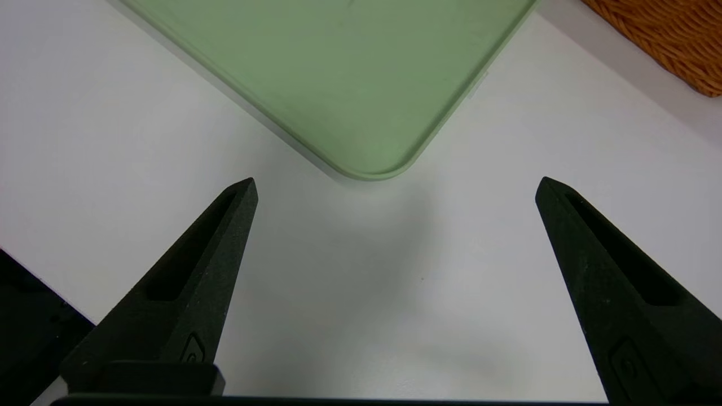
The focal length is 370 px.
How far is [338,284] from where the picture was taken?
0.209 metres

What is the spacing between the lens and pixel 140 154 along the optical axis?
209mm

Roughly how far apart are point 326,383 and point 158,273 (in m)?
0.141

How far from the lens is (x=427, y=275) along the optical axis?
22.0 centimetres

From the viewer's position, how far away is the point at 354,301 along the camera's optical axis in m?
0.208

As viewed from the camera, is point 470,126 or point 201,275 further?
point 470,126

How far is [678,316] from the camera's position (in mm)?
70

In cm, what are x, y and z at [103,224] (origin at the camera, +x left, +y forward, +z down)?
(14.0, 19.6, 1.0)

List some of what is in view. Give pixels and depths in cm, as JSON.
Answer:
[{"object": "orange basket", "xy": [676, 50], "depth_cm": 29.1}, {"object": "green tray", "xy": [338, 67], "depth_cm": 24.7}]

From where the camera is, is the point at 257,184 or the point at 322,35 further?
the point at 322,35

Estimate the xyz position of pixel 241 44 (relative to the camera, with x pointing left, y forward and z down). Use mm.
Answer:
(80, 238, -105)

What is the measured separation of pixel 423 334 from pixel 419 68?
0.584 feet

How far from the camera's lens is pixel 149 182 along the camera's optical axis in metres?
0.206

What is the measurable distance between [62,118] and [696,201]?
1.415 feet

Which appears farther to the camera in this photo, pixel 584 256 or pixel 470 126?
pixel 470 126

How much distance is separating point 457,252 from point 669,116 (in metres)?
0.226

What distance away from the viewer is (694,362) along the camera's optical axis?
61 millimetres

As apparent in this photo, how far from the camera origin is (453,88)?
25.9 cm
